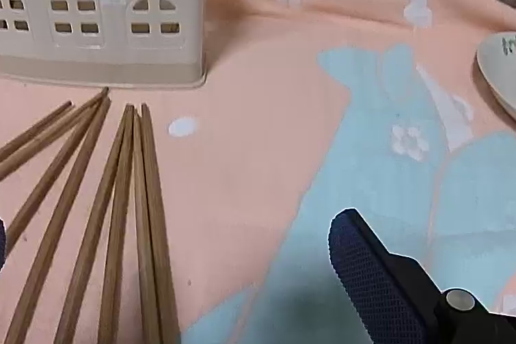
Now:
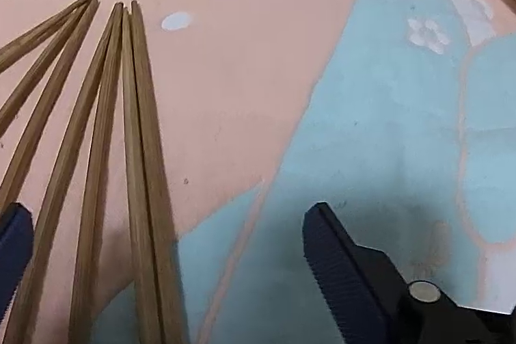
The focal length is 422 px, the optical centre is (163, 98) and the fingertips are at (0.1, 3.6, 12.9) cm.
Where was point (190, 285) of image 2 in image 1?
out of view
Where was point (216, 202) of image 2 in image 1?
[214, 301]
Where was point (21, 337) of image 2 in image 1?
out of view
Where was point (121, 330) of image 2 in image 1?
out of view
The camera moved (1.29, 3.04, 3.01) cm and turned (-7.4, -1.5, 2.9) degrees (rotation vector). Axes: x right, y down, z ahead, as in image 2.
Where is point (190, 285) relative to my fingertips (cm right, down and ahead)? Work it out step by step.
Same point in image 1: out of view, so can't triangulate
Estimated depth ~ 14.7 cm
Right of the camera ~ 1.0 cm
Down from the camera ~ 7.0 cm
From the fingertips = (right, down, depth) - fingertips = (1.0, 7.0, 14.7) - (0.1, 3.6, 12.9) = (0.9, 3.4, 1.8) cm
Between the fingers? no
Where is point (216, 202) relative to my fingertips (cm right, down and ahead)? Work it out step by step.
Same point in image 1: (214, 301)
Lens distortion: too large to triangulate
Estimated depth ~ 17.3 cm
Right of the camera = (x - centre x) * depth / focal length = (216 - 163) * 17.3 / 422 = 2.2 cm
Down from the camera = (y - centre y) * depth / focal length = (202 - 98) * 17.3 / 422 = 4.3 cm
From the fingertips = (right, down, depth) - fingertips = (2.2, 4.3, 17.3) - (0.1, 3.6, 12.9) = (2.1, 0.7, 4.4) cm
Between the fingers? no
